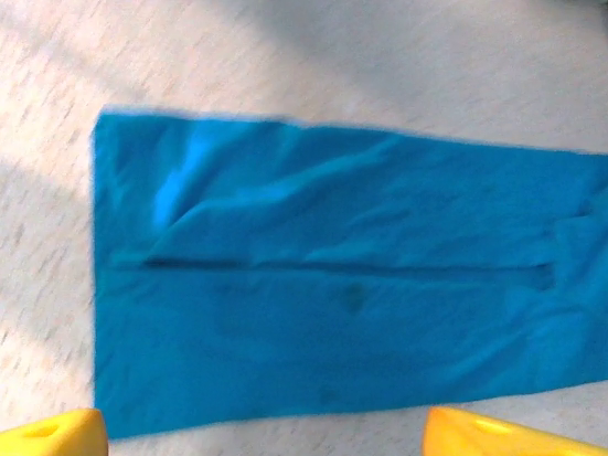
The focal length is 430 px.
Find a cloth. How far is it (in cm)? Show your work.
Pixel: (289, 267)
Endpoints: (351, 127), (351, 412)
Apparent size = 412 - 127 = 285 px
Physical size ≈ 22.4 cm
Distance = focal length × physical size / apparent size = 430 × 22.4 / 285 = 33.8 cm
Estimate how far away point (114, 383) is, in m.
0.256
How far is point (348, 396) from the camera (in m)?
0.307
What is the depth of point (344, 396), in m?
0.307
